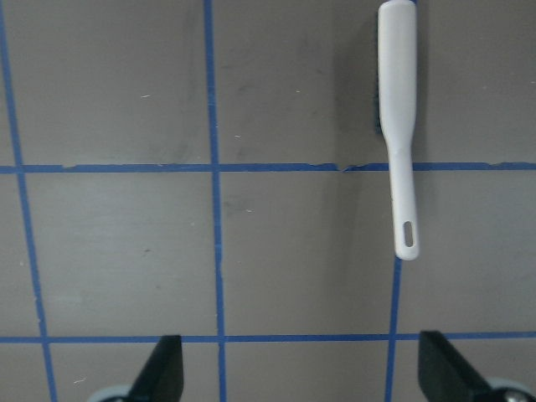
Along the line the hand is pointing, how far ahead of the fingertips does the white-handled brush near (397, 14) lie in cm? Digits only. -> 26.3
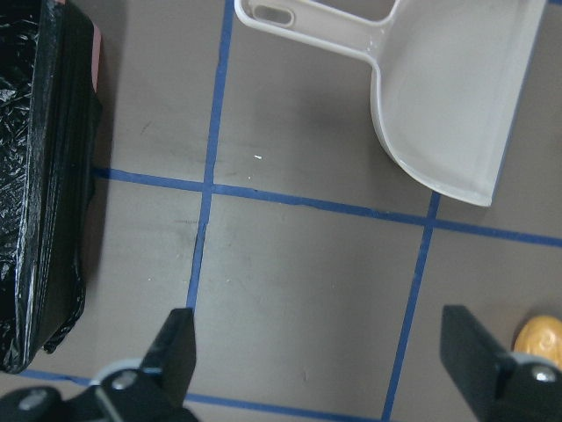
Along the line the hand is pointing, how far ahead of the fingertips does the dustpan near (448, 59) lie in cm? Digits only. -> 28.6
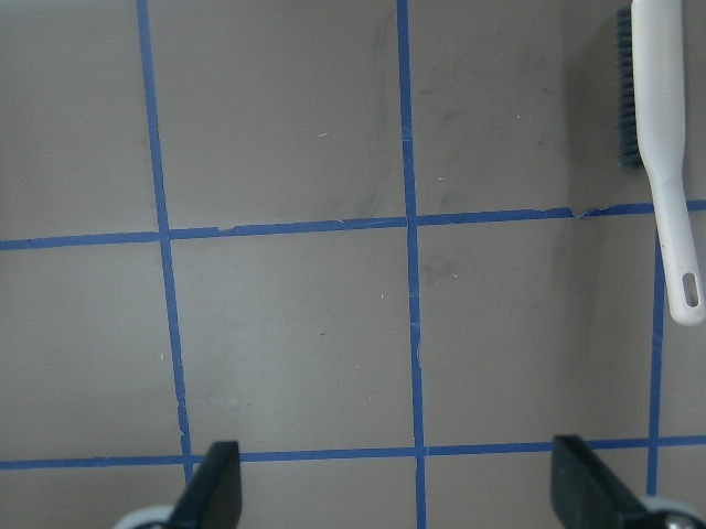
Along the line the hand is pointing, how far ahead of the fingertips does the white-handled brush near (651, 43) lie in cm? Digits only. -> 27.7
